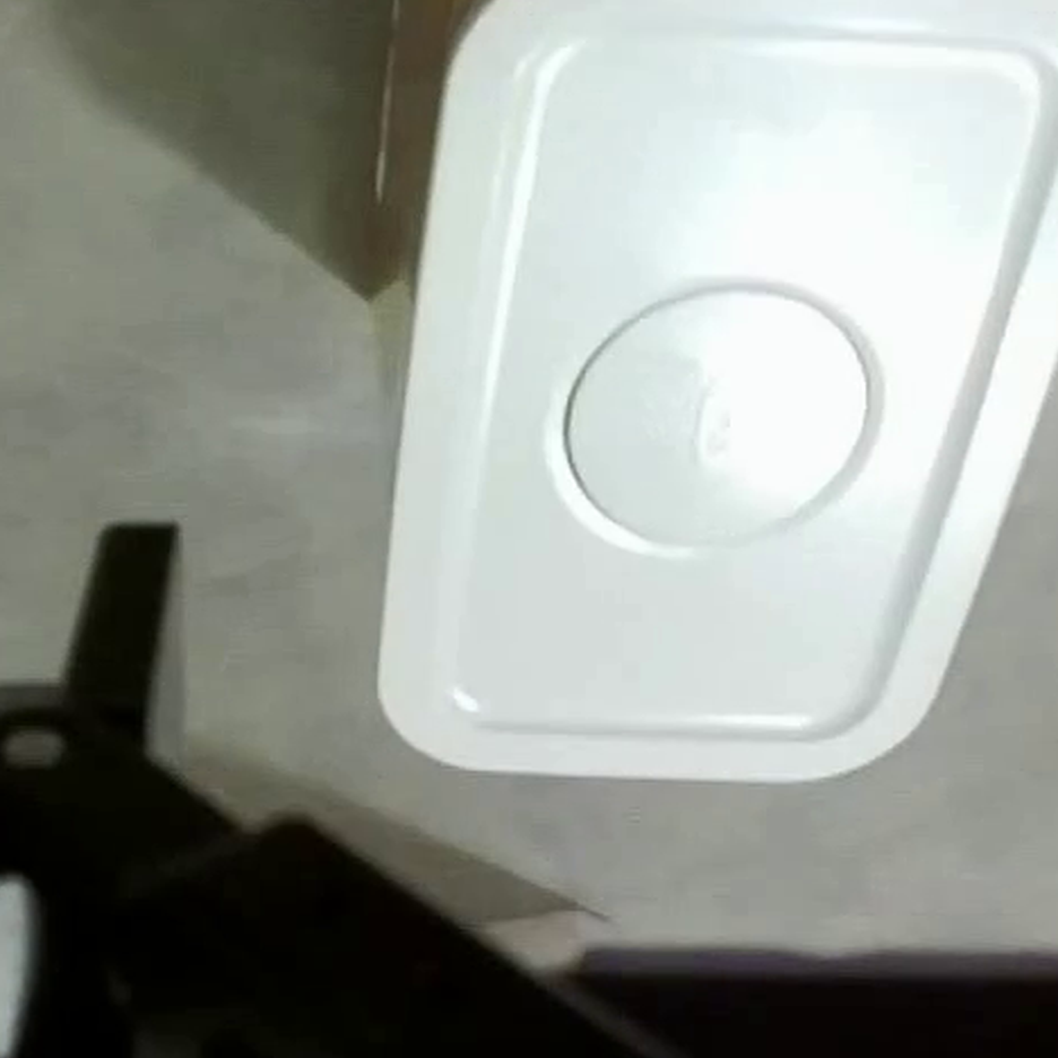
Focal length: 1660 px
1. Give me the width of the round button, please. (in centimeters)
5.0
